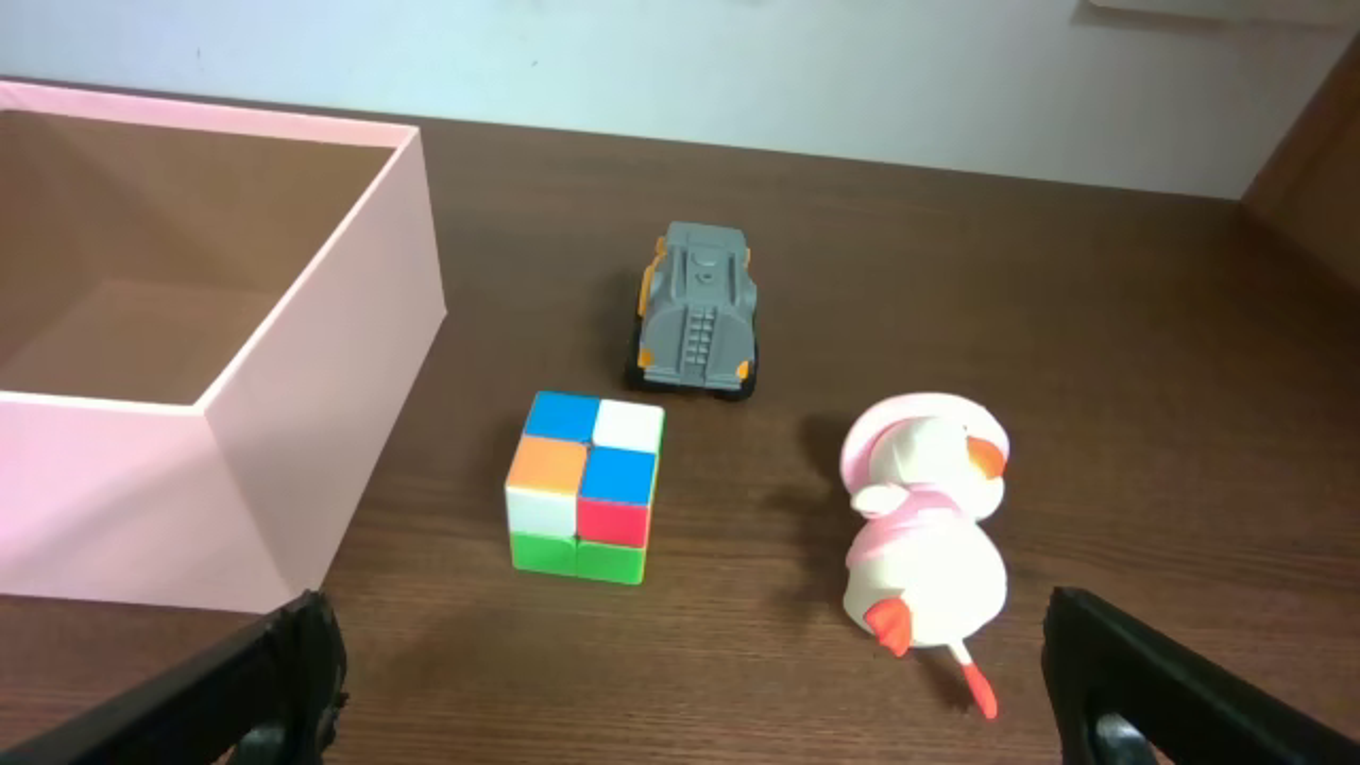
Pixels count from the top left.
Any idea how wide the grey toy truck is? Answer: 5.3 centimetres
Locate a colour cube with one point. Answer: (589,483)
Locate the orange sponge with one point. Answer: not in frame
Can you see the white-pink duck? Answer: yes
